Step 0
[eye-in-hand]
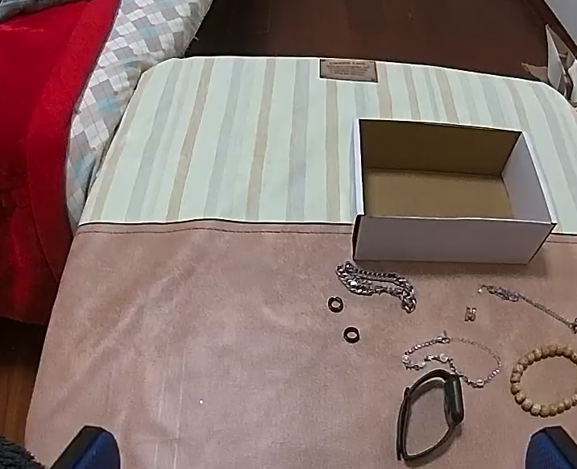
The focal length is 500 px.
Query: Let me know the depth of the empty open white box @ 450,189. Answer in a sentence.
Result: The empty open white box @ 450,189 has a depth from the camera of 0.514 meters.
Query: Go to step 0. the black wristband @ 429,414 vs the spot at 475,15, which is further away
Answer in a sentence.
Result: Between the black wristband @ 429,414 and the spot at 475,15, the greater distance from the camera belongs to the spot at 475,15.
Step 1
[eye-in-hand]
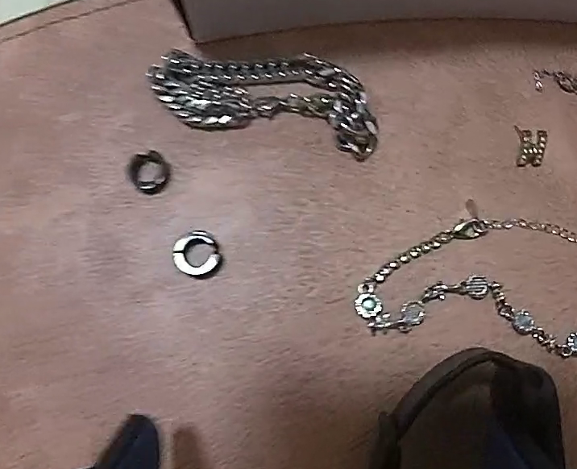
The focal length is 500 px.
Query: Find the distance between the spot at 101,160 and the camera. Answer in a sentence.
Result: The camera depth at the spot at 101,160 is 0.157 meters.
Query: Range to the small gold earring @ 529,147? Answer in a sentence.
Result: From the look of it, the small gold earring @ 529,147 is 0.152 meters from the camera.
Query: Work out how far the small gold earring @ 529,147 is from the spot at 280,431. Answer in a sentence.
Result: The small gold earring @ 529,147 and the spot at 280,431 sit about 0.123 meters from each other.
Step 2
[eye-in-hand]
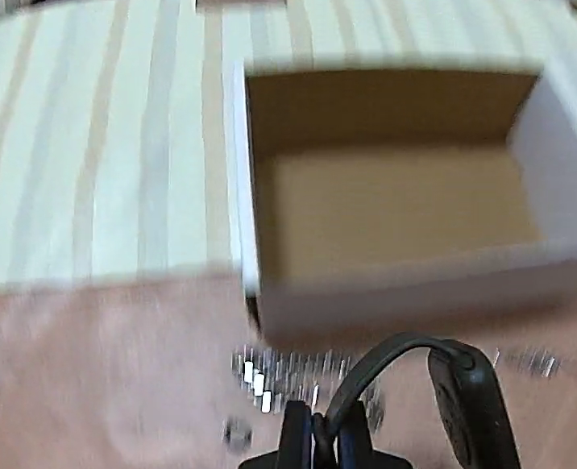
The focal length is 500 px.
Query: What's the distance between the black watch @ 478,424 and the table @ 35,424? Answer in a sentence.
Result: Between the black watch @ 478,424 and the table @ 35,424, the distance is 0.221 meters.
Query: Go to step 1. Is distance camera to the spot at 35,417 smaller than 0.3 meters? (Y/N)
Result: Y
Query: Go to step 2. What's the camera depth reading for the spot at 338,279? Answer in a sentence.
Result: The z-distance from the camera to the spot at 338,279 is 0.197 meters.
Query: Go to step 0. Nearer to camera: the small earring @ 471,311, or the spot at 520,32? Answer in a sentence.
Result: Of the small earring @ 471,311 and the spot at 520,32, the one in front from the camera's view is the small earring @ 471,311.
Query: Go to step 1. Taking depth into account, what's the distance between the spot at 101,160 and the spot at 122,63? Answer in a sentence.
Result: Between the spot at 101,160 and the spot at 122,63, the distance is 0.039 meters.
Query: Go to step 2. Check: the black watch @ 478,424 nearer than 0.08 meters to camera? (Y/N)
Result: N
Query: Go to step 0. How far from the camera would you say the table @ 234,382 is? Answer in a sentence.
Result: The distance from the camera to the table @ 234,382 comes out to 0.402 meters.
